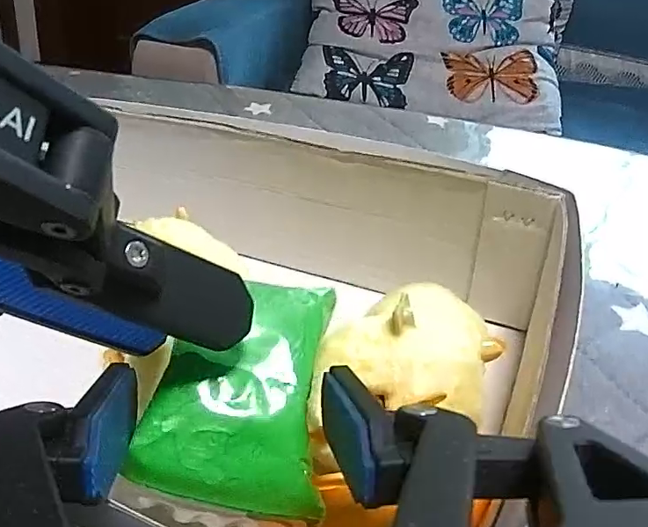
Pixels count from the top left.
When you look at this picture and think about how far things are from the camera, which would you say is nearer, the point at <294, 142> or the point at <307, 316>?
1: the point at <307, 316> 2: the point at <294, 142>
1
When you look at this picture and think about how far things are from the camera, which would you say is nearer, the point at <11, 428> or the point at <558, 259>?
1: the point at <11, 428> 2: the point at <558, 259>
1
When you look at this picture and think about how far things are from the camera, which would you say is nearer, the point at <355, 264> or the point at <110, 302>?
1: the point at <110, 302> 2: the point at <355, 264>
1
